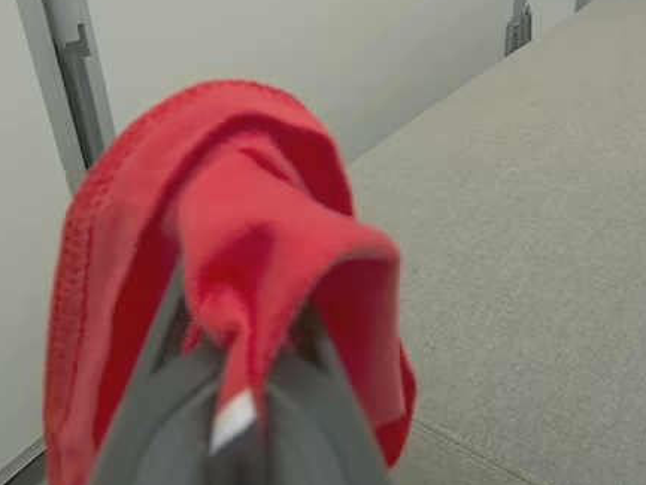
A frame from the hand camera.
> whether the point at column 17, row 278 is farther from the viewer than the point at column 628, row 35
Answer yes or no.
No
> Let me know how far beyond the point at column 551, row 185 the point at column 479, row 87 sits along the viewing direction. Use centimetres. Tell me briefly.
25.8 centimeters farther.
> How far off is the point at column 17, row 278 from the point at column 503, row 148 in centimetres? Tell me briefly.
Looks like 49.8 centimeters.
> Please tell me the depth of the point at column 346, row 105 as seen from the camera. Use centimetres. Tell me briefly.
113.4 centimeters.
> When you look at this photo, can you tell me which of the two, the point at column 503, row 148 or the point at column 135, row 478, is positioned farther away from the camera that took it? Tell me briefly.
I think the point at column 503, row 148.
> Determine the distance from the point at column 628, row 35 to the point at column 346, row 105. Use centimetres. Tell me briefly.
Somewhere around 40.3 centimeters.
